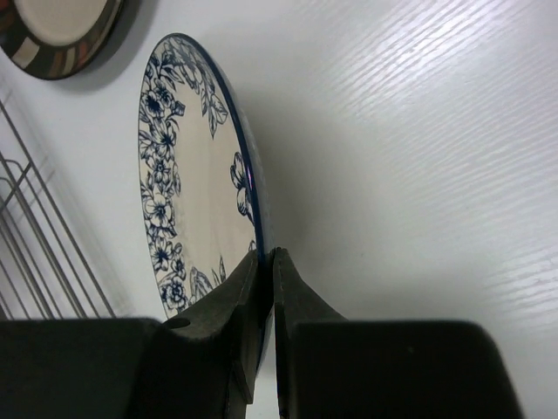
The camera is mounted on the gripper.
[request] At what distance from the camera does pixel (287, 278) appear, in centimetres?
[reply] 10.6 cm
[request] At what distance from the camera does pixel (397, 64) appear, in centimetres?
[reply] 20.2 cm
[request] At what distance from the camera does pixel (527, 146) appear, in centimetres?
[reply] 17.9 cm
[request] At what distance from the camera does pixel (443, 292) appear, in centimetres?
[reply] 20.7 cm
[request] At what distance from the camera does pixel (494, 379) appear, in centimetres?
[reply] 3.1 cm
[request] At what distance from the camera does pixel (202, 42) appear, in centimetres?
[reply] 26.1 cm
